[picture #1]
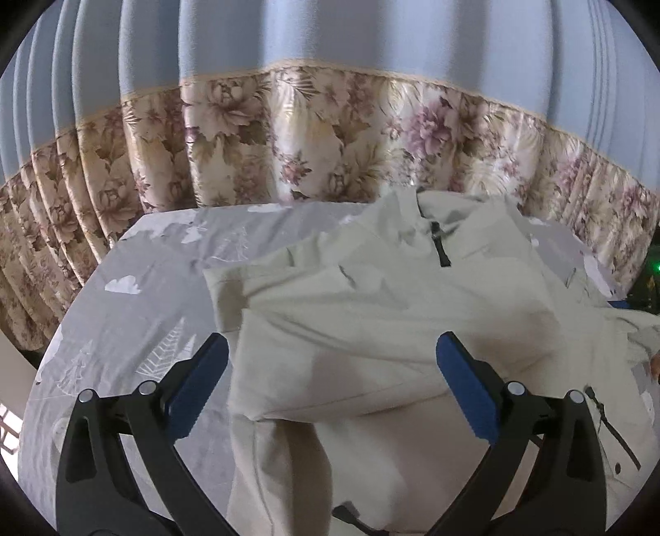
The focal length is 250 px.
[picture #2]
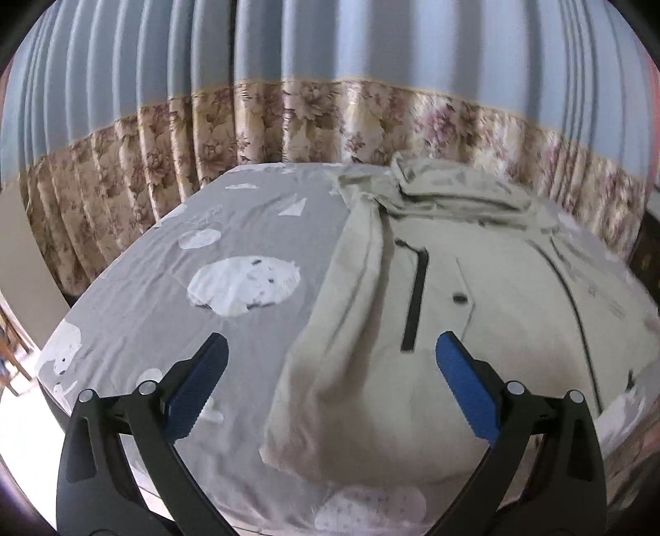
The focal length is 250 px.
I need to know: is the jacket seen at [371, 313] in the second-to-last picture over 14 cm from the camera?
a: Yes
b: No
a
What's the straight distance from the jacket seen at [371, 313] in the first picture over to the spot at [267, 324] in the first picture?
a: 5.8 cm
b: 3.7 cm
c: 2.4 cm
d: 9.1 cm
d
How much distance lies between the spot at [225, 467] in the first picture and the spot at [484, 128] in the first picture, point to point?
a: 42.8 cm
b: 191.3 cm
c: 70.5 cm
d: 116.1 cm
c
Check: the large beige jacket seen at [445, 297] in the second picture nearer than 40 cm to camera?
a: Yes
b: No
a
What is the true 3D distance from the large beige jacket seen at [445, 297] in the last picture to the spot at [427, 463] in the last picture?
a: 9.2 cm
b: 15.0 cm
b
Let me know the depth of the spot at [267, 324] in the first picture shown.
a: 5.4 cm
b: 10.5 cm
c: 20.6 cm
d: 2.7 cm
c
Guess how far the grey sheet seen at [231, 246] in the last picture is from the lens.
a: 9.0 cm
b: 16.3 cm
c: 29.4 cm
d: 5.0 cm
c
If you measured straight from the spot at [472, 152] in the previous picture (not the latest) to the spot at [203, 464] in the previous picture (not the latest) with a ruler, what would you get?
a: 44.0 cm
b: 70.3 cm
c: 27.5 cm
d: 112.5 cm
b
